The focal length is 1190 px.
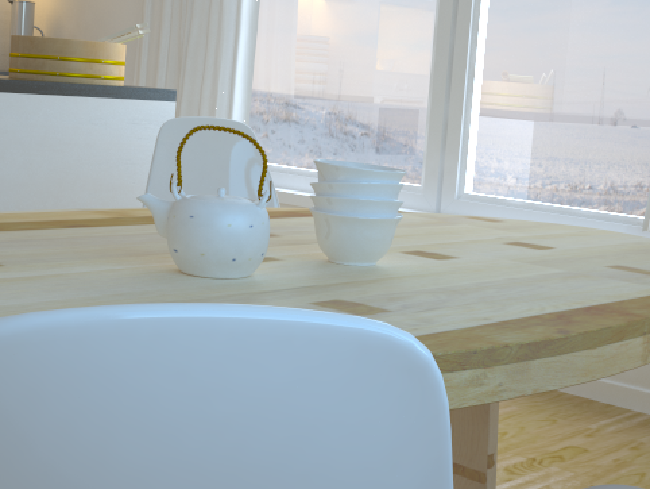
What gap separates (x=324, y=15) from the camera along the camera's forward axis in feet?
16.4

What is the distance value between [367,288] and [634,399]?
258 cm

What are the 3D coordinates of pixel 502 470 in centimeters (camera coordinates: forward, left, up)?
(329, -48, -61)

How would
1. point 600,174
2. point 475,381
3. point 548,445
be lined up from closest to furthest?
point 475,381 → point 548,445 → point 600,174

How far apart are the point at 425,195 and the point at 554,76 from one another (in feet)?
2.33

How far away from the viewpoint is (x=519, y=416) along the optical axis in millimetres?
3849

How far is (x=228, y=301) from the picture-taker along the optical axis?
59.5 inches

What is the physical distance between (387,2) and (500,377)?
11.7ft

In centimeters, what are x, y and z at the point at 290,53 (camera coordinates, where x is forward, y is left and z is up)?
(515, 15, 83)

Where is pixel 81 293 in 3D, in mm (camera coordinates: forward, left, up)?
(1489, 302, -61)

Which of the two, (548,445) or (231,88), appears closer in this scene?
(548,445)

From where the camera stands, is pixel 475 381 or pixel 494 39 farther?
pixel 494 39

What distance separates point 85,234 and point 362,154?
9.75ft

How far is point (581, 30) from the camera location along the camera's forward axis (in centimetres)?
420

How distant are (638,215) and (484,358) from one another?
289cm

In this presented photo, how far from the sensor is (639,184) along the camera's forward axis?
408 cm

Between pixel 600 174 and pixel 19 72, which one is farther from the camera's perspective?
pixel 600 174

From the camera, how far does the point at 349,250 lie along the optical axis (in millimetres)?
1869

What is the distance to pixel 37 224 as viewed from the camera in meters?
2.08

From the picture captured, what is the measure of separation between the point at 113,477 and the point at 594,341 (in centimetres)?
104

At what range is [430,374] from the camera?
61 cm

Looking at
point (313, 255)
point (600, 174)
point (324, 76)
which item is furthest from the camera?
point (324, 76)

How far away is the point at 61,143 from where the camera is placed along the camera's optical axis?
3.66m
